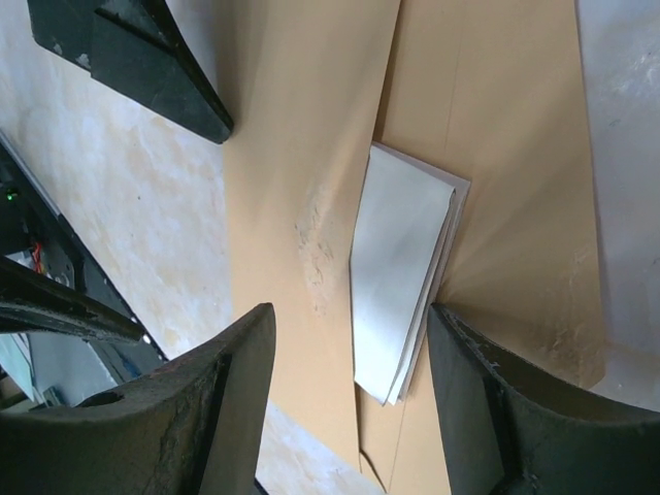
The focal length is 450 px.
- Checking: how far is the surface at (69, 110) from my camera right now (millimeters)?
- 313 millimeters
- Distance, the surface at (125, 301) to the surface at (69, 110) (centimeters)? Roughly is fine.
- 15 centimeters
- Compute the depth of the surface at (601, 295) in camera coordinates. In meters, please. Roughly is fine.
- 0.11 meters
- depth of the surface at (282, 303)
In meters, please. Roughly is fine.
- 0.21 meters
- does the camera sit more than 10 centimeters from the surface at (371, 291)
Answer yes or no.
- yes
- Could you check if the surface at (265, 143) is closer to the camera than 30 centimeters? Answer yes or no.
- yes
